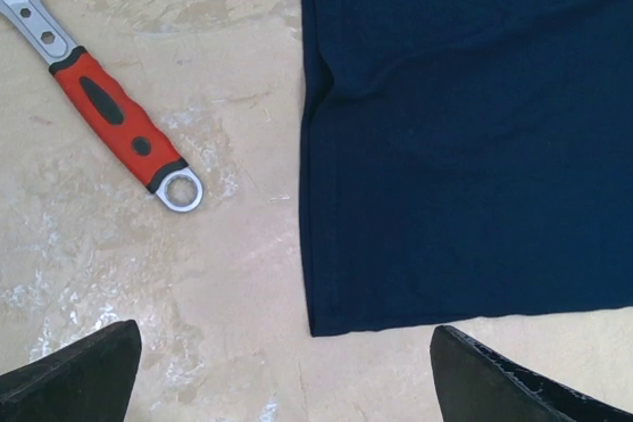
How much farther forward along the gripper's axis is the orange-red handle @ (140, 145) than the fingertips?
=> 20.1 cm
Should the jaws be shifted right to match up with the orange-red handle @ (140, 145)?
=> nope
need to line the fingers up with the garment @ (544, 114), which way, left or right?
=> right
how far do I still have to push forward to be even with the garment @ (544, 114)
=> 28.5 cm
